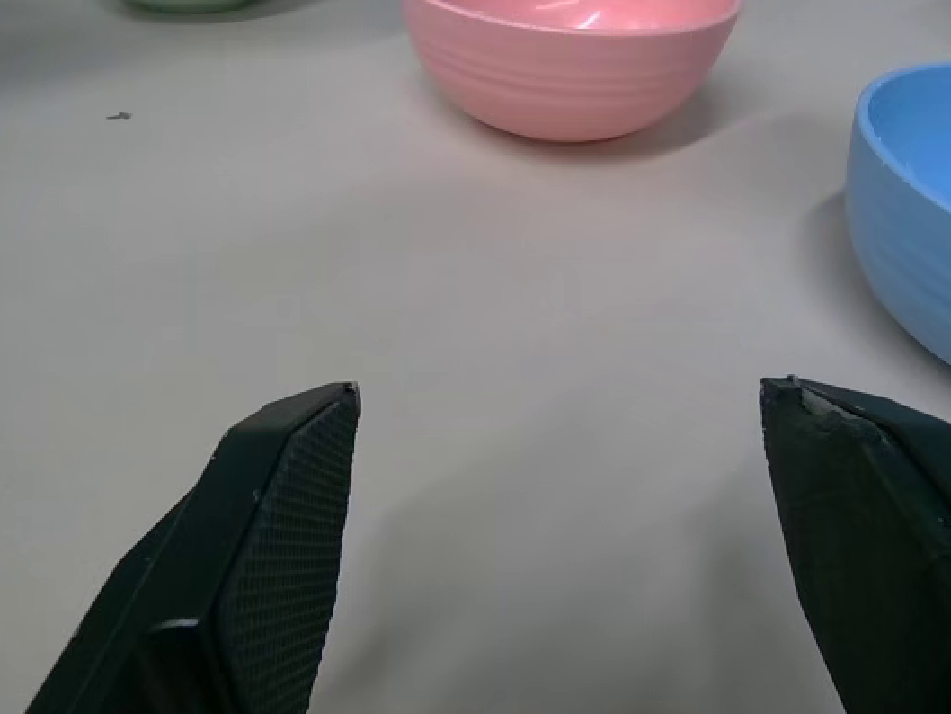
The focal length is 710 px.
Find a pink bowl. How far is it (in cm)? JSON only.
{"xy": [556, 62], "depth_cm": 22.6}
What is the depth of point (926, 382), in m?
0.19
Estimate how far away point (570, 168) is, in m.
0.27
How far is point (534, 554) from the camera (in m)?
0.14
